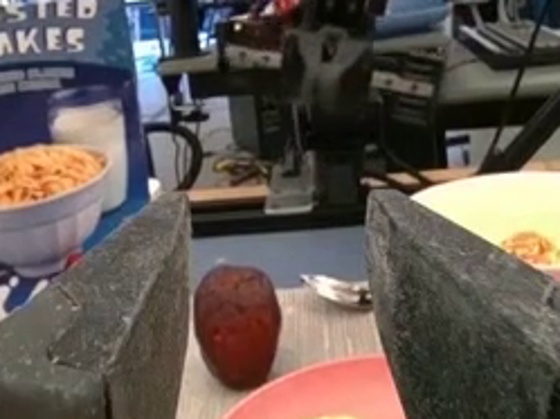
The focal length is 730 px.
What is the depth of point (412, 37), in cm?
105.9
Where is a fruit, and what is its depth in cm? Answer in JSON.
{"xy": [235, 302], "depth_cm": 45.8}
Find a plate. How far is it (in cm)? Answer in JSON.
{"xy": [338, 386], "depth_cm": 42.7}
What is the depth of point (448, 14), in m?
1.074
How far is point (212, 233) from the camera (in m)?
0.771
